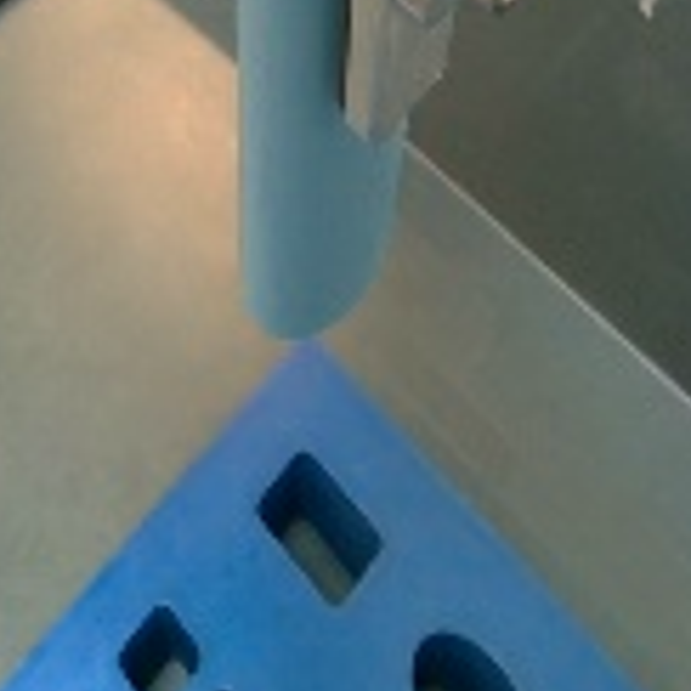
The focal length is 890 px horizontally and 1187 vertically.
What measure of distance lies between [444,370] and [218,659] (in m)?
0.16

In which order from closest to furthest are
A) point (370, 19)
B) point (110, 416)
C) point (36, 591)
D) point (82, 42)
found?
point (370, 19) → point (36, 591) → point (110, 416) → point (82, 42)

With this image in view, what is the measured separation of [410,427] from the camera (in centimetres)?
41.8

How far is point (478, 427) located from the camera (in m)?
0.42

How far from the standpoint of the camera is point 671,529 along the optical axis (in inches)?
16.07

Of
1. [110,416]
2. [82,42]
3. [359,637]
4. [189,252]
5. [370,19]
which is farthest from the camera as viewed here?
[82,42]

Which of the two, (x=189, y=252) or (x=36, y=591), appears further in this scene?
(x=189, y=252)

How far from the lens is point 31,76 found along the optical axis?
0.49 metres

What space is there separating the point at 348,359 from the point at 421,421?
0.04m

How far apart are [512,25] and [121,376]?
0.22 metres

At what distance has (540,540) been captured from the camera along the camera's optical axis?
0.40 meters

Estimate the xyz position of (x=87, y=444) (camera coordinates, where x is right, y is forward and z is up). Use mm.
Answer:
(-118, 401, -34)

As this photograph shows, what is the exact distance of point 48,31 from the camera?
1.645 ft

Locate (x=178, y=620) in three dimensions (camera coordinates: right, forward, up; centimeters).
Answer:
(-6.1, 32.7, -7.4)

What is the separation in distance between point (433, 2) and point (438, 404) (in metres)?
0.31

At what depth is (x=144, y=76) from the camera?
1.614 ft

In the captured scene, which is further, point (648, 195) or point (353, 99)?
point (648, 195)

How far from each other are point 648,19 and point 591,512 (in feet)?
0.53

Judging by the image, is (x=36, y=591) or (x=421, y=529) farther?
(x=36, y=591)

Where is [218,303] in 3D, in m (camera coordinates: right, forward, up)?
(-0.063, 0.436, 0.016)

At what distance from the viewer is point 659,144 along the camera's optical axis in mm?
395

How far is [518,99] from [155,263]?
0.622ft

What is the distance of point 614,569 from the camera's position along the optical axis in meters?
0.40
